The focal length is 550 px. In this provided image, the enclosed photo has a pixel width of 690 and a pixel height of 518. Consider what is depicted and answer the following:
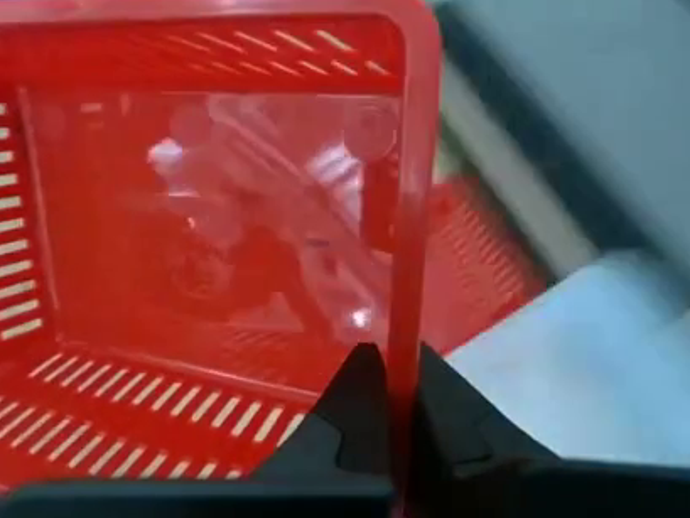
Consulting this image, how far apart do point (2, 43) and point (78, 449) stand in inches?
4.46

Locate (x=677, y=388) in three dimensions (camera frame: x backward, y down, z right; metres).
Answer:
(-0.315, 0.074, 0.189)

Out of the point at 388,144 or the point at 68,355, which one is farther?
the point at 68,355

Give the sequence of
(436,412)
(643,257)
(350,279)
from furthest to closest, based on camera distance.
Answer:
(643,257) > (350,279) > (436,412)

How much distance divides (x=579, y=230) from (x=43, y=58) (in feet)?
1.300

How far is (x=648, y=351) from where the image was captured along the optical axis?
0.318 metres

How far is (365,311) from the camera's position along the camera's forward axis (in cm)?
17.0

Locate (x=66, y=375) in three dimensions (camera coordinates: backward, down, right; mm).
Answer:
(-186, 41, -98)

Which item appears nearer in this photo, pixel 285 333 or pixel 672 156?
pixel 285 333

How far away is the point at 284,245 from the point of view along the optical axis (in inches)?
6.78

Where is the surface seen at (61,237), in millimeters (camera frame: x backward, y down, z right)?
(-194, -8, -103)

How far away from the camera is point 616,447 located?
0.308 meters

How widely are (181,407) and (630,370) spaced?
26.0 cm

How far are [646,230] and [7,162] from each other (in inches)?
17.07

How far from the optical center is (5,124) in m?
0.180

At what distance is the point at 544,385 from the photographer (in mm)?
315

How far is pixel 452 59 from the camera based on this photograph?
0.512 meters

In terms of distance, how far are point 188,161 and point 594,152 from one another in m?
0.399

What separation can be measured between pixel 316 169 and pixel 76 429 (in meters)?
0.109

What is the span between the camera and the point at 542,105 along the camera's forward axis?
492 millimetres

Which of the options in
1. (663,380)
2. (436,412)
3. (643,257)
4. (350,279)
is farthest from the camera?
(643,257)

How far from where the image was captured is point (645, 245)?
429mm

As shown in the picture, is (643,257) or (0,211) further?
(643,257)
